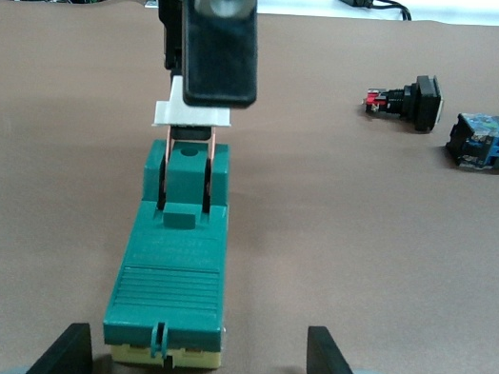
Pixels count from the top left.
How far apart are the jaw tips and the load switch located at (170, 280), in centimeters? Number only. 3.9
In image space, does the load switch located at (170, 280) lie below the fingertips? no
